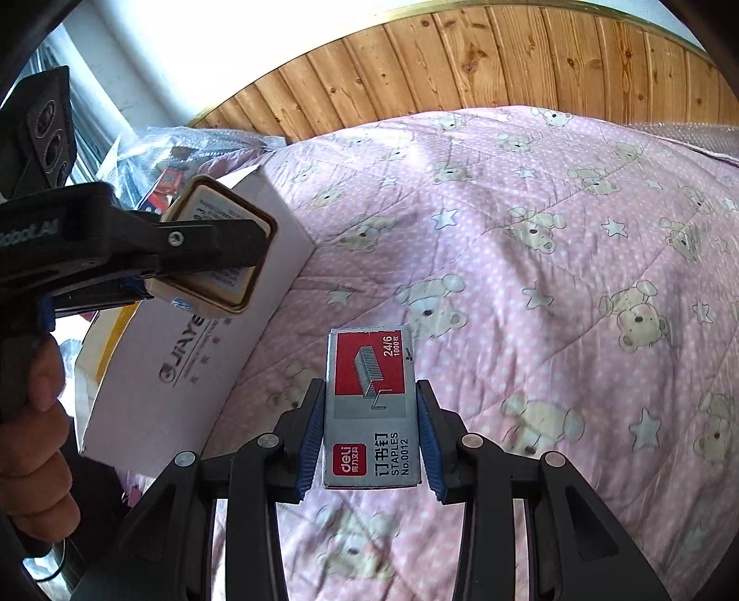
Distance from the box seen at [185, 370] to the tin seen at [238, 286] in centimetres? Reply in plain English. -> Close to 15.6 centimeters.
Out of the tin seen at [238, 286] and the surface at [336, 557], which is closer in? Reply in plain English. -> I'd say the tin seen at [238, 286].
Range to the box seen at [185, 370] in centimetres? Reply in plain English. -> Roughly 20.1 centimeters from the viewpoint.
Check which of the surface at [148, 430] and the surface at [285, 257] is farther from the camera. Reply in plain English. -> Looks like the surface at [285, 257].
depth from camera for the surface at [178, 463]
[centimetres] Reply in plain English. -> It's 6.1 centimeters away.
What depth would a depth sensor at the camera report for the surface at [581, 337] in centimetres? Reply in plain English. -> I'd estimate 15.8 centimeters.
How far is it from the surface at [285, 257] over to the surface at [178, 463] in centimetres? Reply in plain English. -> Estimated: 24.4 centimeters.
